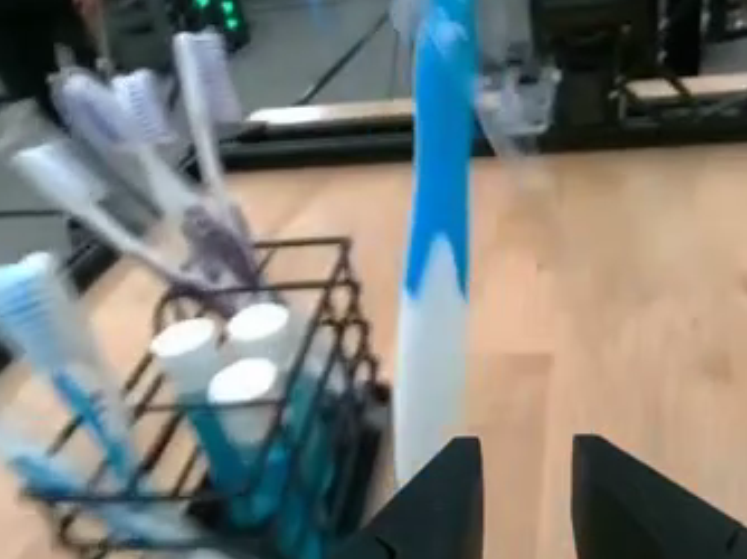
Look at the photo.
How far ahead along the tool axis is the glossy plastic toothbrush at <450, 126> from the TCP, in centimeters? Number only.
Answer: 2.9
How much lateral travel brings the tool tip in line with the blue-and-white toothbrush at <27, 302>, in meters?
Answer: left by 0.104
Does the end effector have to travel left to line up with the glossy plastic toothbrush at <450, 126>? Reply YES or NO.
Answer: YES.
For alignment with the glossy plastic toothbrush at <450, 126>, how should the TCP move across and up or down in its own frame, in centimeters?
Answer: left by 1.1; up by 4.7
